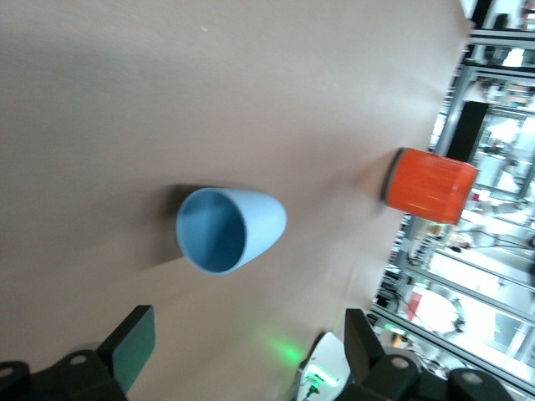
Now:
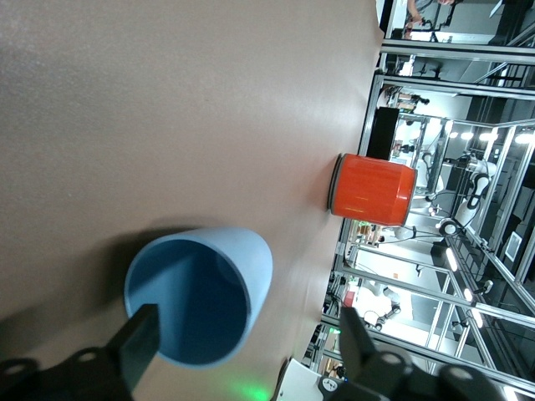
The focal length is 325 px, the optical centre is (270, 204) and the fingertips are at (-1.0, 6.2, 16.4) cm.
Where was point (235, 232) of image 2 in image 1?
[258, 195]
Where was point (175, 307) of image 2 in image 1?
[211, 233]
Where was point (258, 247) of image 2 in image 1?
[273, 211]
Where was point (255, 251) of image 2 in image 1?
[269, 213]
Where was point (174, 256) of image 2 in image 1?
[212, 200]
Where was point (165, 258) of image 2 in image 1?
[207, 200]
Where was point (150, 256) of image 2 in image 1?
[196, 197]
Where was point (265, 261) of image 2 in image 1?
[276, 223]
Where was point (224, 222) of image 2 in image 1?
[256, 190]
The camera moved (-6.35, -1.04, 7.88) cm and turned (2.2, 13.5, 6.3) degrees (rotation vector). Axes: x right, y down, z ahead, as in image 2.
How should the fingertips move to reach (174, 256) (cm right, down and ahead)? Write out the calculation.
Same point in image 1: (212, 200)
Lens distortion: small
Corrected for the turn = (212, 200) rotated by (-2.2, -13.5, -6.3) degrees = (129, 224)
Parallax in x = 129 − 174 = -45 px
Pixels from centre = 129 − 270 = -141 px
Depth = (focal length × move right − pixels from centre × move ahead) ÷ parallax = (325 × (-6.35) − (-141) × 7.88) ÷ (-45) = (-2063.75 − (-1111.08)) ÷ (-45) = -952.67 ÷ (-45) = 21.2 cm
Right of the camera = (x − centre x) × depth ÷ focal length = (174 − 270) × 21.2 ÷ 325 = -6.3 cm
Down from the camera = (y − centre y) × depth ÷ focal length = (256 − 204) × 21.2 ÷ 325 = 3.4 cm
From the fingertips = (right, down, depth) − fingertips = (-6.3, 3.4, 21.2) − (-1.0, 6.2, 16.4) = (-5.3, -2.8, 4.8) cm
Between the fingers? no
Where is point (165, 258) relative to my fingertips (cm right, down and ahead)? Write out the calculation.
Same point in image 1: (207, 200)
Lens distortion: small
Corrected for the turn = (207, 200) rotated by (-2.2, -13.5, -6.3) degrees = (123, 225)
Parallax in x = 123 − 165 = -42 px
Pixels from centre = 123 − 270 = -147 px
Depth = (focal length × move right − pixels from centre × move ahead) ÷ parallax = (325 × (-6.35) − (-147) × 7.88) ÷ (-42) = (-2063.75 − (-1158.36)) ÷ (-42) = -905.39 ÷ (-42) = 21.6 cm
Right of the camera = (x − centre x) × depth ÷ focal length = (165 − 270) × 21.6 ÷ 325 = -7.0 cm
Down from the camera = (y − centre y) × depth ÷ focal length = (258 − 204) × 21.6 ÷ 325 = 3.6 cm
From the fingertips = (right, down, depth) − fingertips = (-7.0, 3.6, 21.6) − (-1.0, 6.2, 16.4) = (-6.0, -2.6, 5.2) cm
Between the fingers? no
